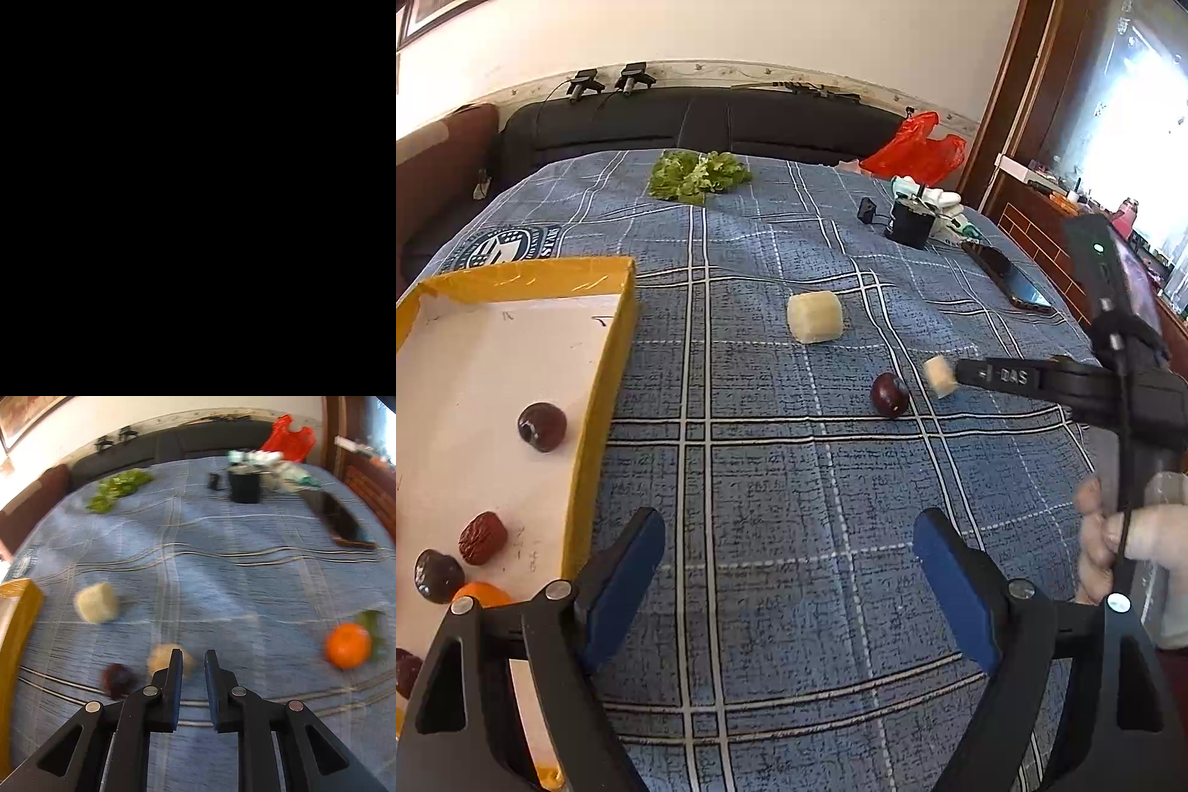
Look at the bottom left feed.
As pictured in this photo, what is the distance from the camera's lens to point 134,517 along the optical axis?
26.5 centimetres

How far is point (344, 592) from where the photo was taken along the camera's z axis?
14.5 centimetres

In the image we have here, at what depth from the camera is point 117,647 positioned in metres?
0.156

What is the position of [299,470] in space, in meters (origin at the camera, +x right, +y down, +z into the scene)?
(0.224, -0.275, 0.299)

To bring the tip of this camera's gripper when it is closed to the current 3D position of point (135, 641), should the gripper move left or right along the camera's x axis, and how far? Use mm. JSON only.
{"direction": "left", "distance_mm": 52}

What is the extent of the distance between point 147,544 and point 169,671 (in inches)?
6.35

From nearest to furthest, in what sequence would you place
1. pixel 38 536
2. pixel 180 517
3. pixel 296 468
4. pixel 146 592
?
pixel 146 592 → pixel 180 517 → pixel 296 468 → pixel 38 536

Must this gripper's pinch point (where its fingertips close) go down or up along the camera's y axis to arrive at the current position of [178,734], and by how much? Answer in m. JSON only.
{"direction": "down", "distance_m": 0.056}

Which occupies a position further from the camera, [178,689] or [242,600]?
[242,600]

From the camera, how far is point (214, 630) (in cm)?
15.3

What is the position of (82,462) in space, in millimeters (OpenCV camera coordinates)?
(-911, -1089, 1011)

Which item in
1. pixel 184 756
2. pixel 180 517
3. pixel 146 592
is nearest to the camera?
pixel 184 756

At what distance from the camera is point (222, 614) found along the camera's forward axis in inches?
6.18

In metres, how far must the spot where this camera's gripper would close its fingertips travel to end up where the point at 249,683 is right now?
0.048

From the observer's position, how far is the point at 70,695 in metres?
0.129

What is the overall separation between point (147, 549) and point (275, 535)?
0.508ft

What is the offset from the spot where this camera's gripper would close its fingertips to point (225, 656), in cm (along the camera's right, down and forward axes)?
(2.6, 0.3, 1.2)

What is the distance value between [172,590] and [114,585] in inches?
2.74

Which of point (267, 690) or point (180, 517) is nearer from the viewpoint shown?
point (267, 690)

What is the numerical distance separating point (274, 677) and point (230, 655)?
0.040 meters

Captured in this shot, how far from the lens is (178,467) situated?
0.411 meters

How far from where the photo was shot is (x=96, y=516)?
0.302m

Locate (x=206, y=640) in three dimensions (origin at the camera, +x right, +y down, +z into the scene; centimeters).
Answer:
(0.7, 3.8, 14.9)

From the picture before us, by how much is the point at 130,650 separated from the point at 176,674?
0.081 meters

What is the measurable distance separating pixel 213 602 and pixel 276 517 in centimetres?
16.0

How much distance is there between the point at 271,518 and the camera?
22.4cm

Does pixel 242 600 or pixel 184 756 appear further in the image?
pixel 242 600
